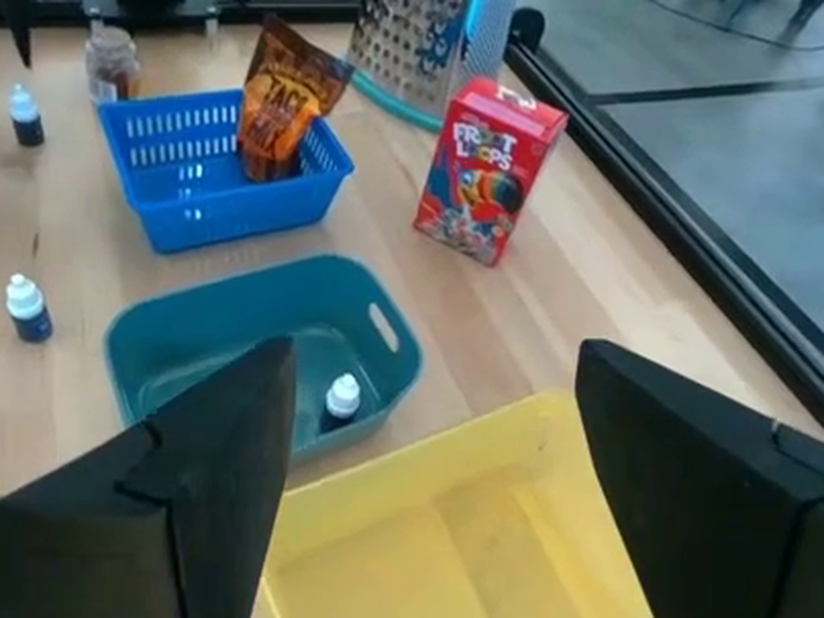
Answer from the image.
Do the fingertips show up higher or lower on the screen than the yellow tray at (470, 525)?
higher

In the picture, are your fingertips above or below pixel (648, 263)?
below

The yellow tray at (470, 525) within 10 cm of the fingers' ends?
no

